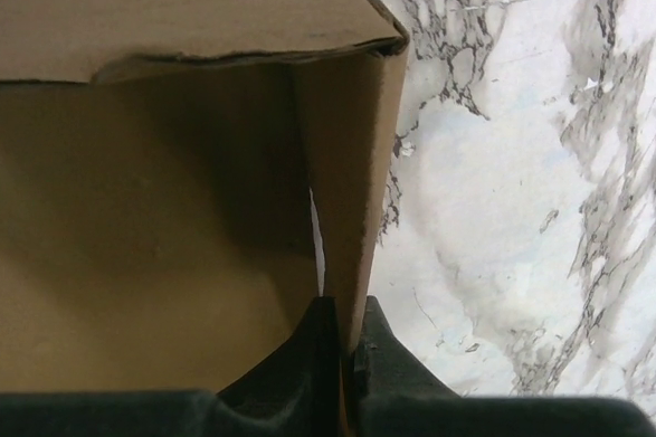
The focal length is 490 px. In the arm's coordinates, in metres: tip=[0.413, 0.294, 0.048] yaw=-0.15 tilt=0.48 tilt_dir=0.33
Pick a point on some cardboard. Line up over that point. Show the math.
Cardboard: pixel (133, 104)
Where the gripper would land: (322, 253)
Gap right in the image ≈ -0.044 m
Gap up in the image ≈ 0.061 m
Image right, in the arm's axes = (cos(yaw), sin(yaw)) = (cos(-0.15), sin(-0.15)) = (0.989, -0.149)
Image up, in the arm's axes = (-sin(yaw), cos(yaw)) = (0.149, 0.989)
Move = gap right · image right + gap up · image up = -0.044 · (0.989, -0.149) + 0.061 · (0.149, 0.989) = (-0.034, 0.067) m
New position = tip + move = (0.413, 0.294) + (-0.034, 0.067) = (0.379, 0.361) m
Distance to move = √((-0.034)² + 0.067²) = 0.075 m
Lined up to begin with (within 0.02 m)? 0.075 ≥ 0.02, so no
